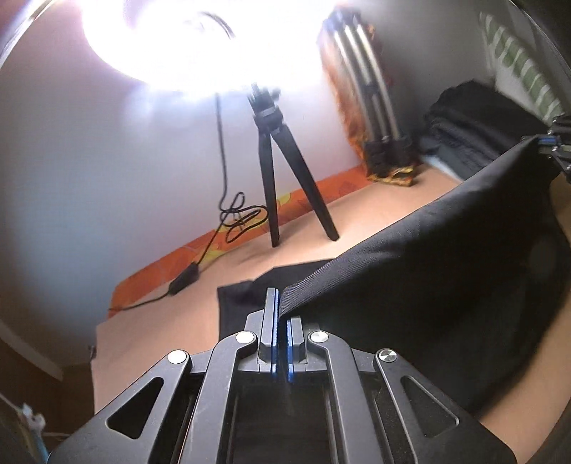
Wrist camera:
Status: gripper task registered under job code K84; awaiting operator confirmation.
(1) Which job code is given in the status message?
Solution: K84
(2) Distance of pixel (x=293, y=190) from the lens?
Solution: Roughly 375 mm.
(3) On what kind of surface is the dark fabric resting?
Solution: The dark fabric is resting on a tan, smooth-looking tabletop.
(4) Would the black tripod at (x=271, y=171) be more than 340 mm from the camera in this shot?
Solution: nope
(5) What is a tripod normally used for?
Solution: Holding a camera or light steady
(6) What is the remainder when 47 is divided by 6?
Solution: The remainder when 47 is divided by 6 is 5.
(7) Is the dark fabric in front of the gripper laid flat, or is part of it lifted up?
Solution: Partly lifted up
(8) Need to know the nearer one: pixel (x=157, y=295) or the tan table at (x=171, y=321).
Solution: The tan table at (x=171, y=321) is nearer.
